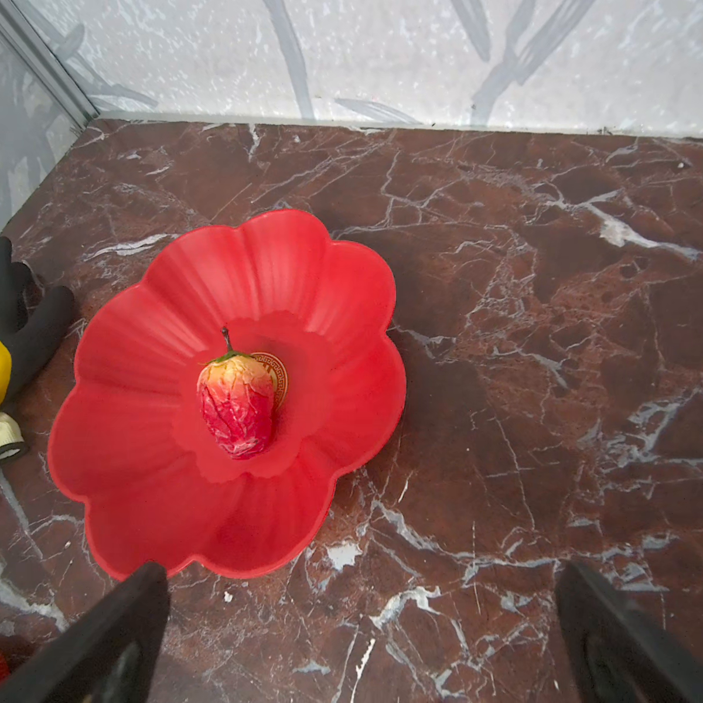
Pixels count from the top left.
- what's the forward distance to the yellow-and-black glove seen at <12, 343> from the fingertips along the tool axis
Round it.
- Still 26 centimetres.
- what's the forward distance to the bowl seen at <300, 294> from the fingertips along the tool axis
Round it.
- Still 25 centimetres.
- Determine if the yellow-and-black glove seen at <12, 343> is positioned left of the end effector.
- Yes.
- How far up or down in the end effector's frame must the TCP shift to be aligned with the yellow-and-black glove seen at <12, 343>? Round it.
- Go 6 centimetres down.
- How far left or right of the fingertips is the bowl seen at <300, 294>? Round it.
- 4 centimetres to the left, approximately.
